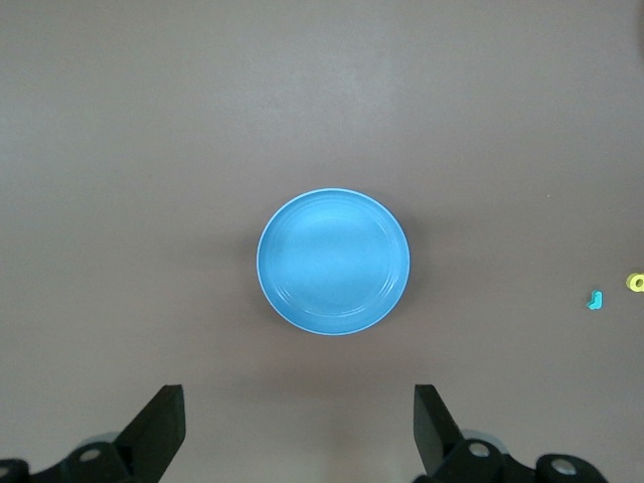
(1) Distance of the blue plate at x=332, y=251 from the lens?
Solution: Around 519 mm.
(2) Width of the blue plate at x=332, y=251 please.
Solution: Around 196 mm.
